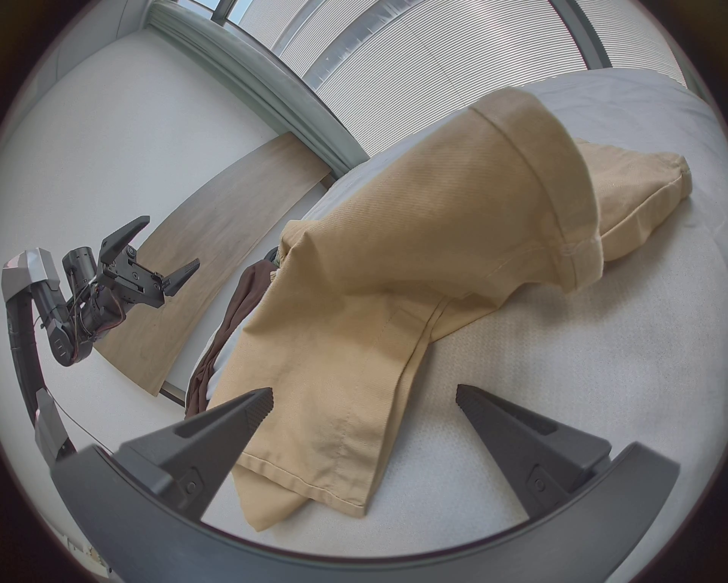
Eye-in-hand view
Tell me the distance from the viewpoint to the spot at (439, 436).
A. 15.6 centimetres
B. 7.5 centimetres
B. 7.5 centimetres
Tell me the distance from the viewpoint to the spot at (206, 301).
A. 6.6 centimetres
B. 30.8 centimetres
C. 14.3 centimetres
D. 66.2 centimetres
D. 66.2 centimetres
Tell me the distance from the viewpoint to the spot at (256, 209).
A. 151.5 centimetres
B. 84.4 centimetres
B. 84.4 centimetres
Tell me the distance from the viewpoint to the spot at (479, 286).
A. 5.9 centimetres
B. 9.0 centimetres
B. 9.0 centimetres
Tell me the distance from the viewpoint to the spot at (377, 144).
A. 22.6 centimetres
B. 100.2 centimetres
C. 47.6 centimetres
B. 100.2 centimetres
Tell me the distance from the viewpoint to the spot at (360, 196).
A. 4.7 centimetres
B. 8.8 centimetres
B. 8.8 centimetres
